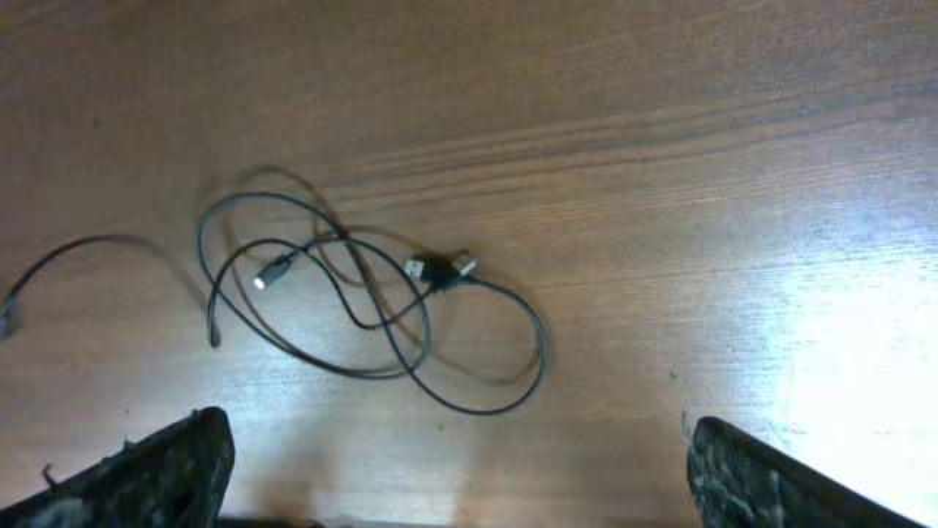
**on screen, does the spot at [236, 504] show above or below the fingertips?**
below

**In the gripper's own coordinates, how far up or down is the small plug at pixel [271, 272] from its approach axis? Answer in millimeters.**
down: 88

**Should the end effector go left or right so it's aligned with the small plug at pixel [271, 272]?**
left

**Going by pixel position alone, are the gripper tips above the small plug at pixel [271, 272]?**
no

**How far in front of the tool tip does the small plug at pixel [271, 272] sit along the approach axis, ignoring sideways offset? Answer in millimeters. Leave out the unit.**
258

